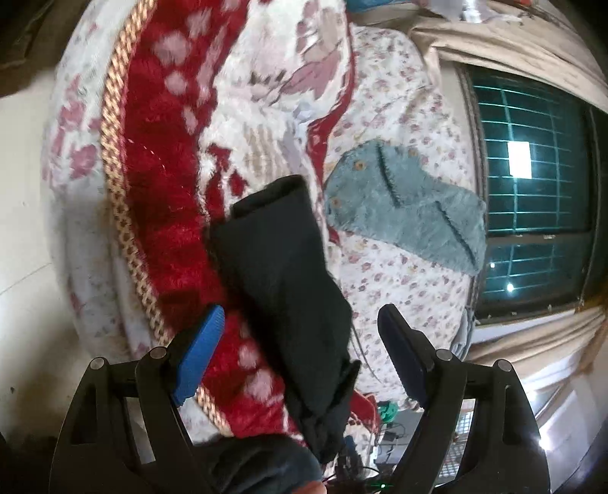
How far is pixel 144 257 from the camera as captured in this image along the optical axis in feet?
0.372

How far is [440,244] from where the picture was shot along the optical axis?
0.666m

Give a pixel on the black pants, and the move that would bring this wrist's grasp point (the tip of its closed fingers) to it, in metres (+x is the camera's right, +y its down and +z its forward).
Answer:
(288, 274), offset (-0.010, -0.014, 0.060)

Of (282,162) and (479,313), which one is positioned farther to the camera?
(479,313)

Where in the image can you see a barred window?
(532, 182)

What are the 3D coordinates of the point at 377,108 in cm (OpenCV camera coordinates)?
(21.0, -38.3, 53.5)

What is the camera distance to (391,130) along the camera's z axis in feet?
1.832

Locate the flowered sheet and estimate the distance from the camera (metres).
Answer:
[399,125], 0.568 metres

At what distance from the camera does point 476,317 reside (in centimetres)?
111.0

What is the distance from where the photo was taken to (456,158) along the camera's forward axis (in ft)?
1.957

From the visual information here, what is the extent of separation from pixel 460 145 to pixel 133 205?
85.5cm

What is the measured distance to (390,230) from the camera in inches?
24.35

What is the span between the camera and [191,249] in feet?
0.439

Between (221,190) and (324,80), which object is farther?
(324,80)

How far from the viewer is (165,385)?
57mm

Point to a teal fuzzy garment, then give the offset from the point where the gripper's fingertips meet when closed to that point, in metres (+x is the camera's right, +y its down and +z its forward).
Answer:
[406, 213], offset (0.304, -0.136, 0.493)

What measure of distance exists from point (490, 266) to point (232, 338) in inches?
59.14

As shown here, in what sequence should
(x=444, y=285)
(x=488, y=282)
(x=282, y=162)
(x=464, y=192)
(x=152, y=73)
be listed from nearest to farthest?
(x=152, y=73) → (x=282, y=162) → (x=464, y=192) → (x=444, y=285) → (x=488, y=282)

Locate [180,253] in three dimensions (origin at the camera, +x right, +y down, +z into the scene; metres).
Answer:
(-0.073, 0.003, 0.128)

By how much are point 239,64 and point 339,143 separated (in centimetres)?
43.2

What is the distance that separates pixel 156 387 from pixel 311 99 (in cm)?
36.7
